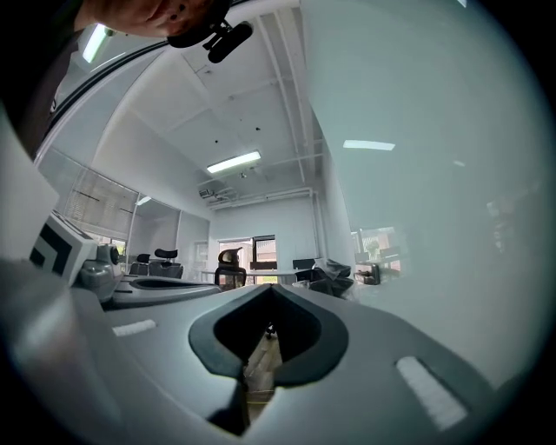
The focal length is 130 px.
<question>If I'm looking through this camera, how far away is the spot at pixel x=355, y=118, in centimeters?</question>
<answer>approx. 35.6 centimeters</answer>
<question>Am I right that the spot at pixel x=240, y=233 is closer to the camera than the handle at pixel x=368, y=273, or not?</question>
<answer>no</answer>
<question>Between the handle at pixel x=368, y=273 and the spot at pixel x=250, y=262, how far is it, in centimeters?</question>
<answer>approx. 380.7 centimeters</answer>
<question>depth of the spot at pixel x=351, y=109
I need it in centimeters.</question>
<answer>approx. 36.2 centimeters</answer>
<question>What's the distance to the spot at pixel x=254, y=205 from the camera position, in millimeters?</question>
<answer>approx. 4269 millimeters</answer>
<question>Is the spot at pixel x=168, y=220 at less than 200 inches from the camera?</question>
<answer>yes</answer>
